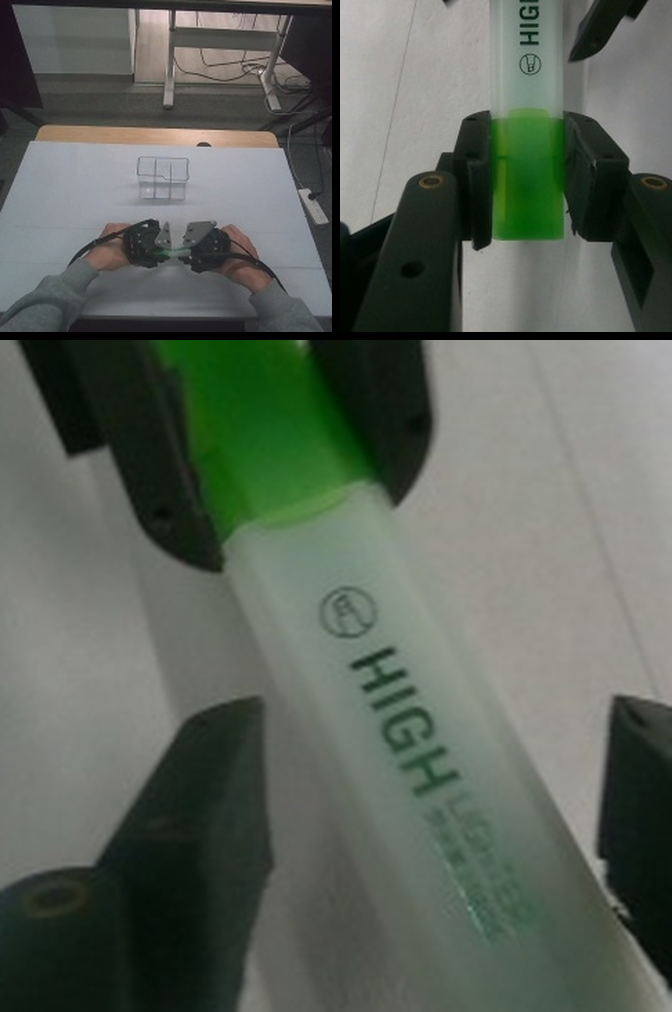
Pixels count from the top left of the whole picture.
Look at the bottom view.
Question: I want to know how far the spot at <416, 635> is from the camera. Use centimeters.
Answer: 10.1cm

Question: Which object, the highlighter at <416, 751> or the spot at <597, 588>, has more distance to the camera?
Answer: the spot at <597, 588>

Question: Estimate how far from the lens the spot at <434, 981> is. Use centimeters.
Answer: 8.1cm

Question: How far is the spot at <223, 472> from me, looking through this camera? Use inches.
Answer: 4.5in

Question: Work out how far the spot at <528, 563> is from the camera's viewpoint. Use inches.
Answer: 6.3in

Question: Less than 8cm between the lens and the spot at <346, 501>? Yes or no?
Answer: no

